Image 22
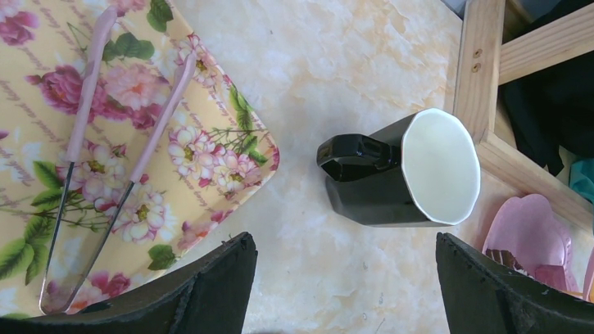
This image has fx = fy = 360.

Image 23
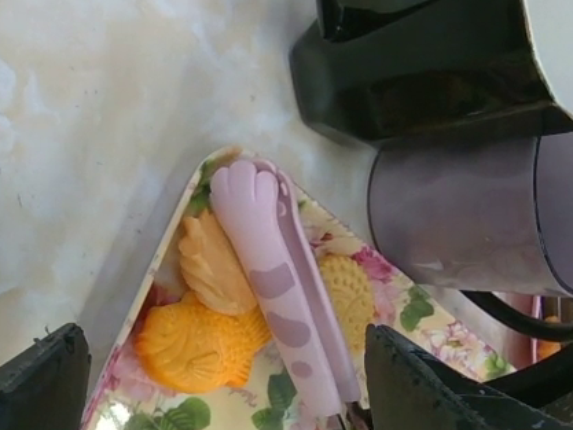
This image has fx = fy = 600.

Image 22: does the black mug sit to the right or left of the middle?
right
